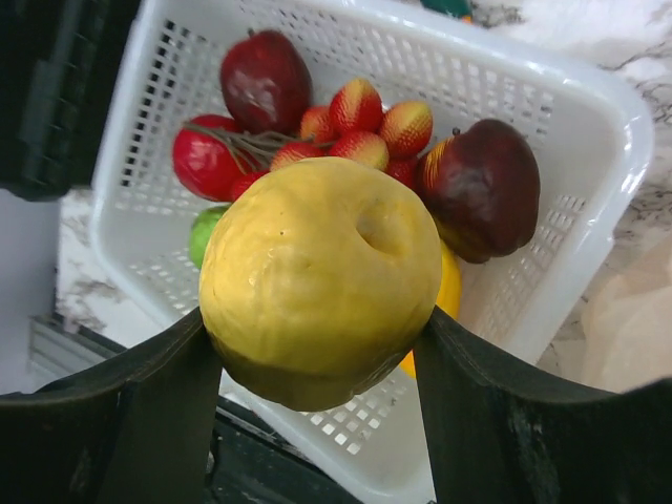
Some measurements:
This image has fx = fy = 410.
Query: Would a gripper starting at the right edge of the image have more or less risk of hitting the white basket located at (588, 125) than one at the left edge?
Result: more
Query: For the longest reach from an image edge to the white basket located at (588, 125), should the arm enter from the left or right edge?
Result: left
